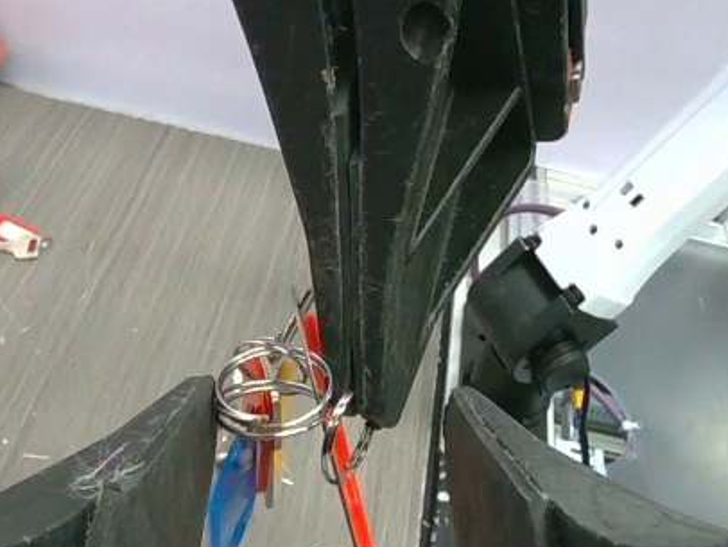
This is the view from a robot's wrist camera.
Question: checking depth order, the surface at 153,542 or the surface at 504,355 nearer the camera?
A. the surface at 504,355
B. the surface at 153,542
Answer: B

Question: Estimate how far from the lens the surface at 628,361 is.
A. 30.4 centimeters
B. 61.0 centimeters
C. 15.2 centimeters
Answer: B

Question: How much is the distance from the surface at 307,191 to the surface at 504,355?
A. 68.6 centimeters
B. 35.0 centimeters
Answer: B

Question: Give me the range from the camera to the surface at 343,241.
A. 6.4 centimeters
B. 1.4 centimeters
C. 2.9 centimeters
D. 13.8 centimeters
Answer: D

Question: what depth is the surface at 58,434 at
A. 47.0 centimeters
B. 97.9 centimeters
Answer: A

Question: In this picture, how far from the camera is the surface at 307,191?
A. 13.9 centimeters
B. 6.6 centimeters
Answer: A

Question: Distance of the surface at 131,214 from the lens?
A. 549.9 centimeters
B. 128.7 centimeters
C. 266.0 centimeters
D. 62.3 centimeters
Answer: D

